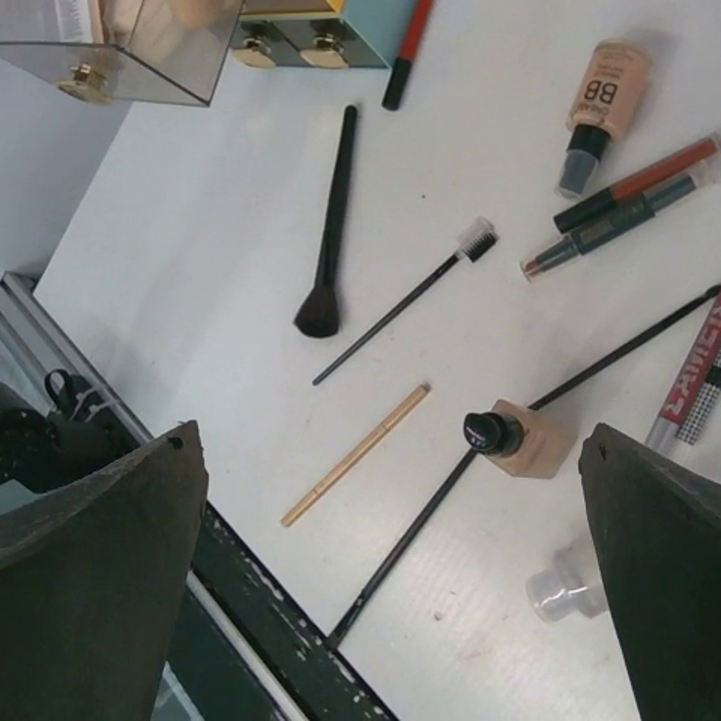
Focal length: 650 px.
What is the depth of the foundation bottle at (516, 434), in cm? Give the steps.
Real span ~ 3.4 cm
Endpoints: (499, 466), (531, 410)
Apparent span = sqrt((531 - 499)**2 + (466 - 410)**2) = 64 px
Distance from the camera = focal length * real span / apparent span = 650 * 3.4 / 64 = 34.5 cm
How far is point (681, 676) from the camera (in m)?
0.10
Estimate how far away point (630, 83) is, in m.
0.38
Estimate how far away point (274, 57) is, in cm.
55.2
